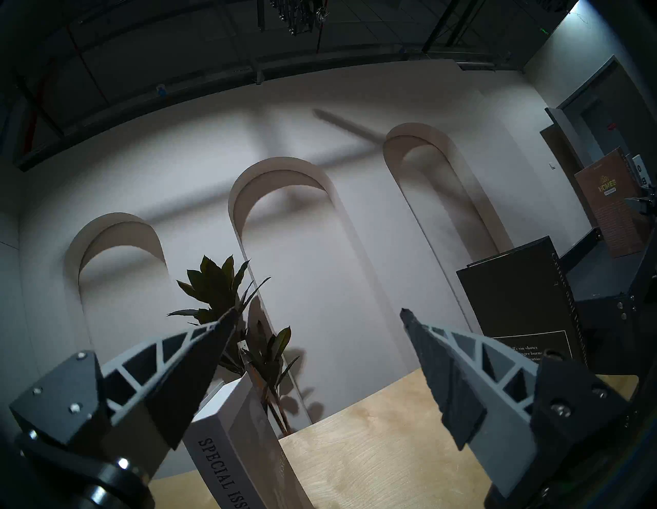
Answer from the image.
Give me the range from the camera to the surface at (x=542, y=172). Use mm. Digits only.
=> 2559
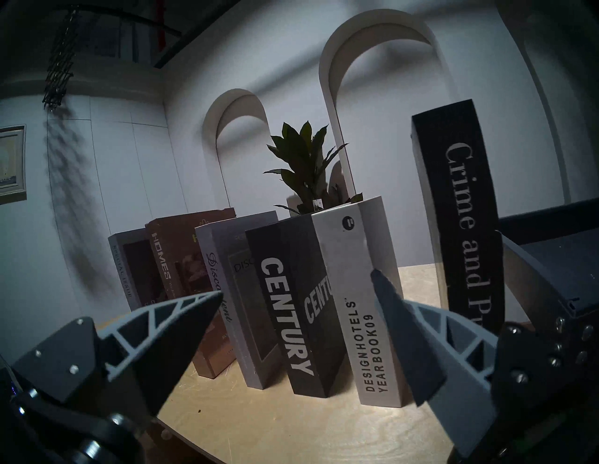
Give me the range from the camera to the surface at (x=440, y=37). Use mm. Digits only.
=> 1079
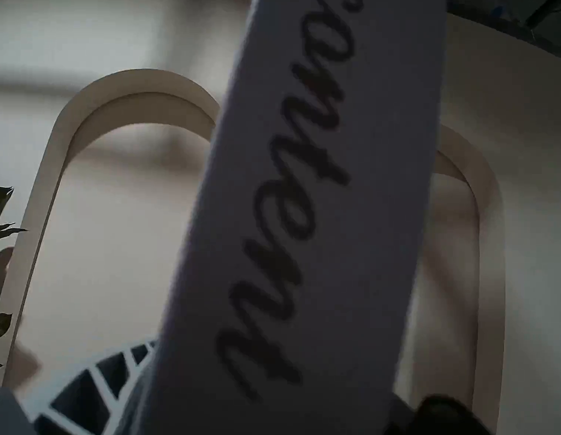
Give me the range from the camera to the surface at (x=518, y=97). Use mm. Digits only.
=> 1971
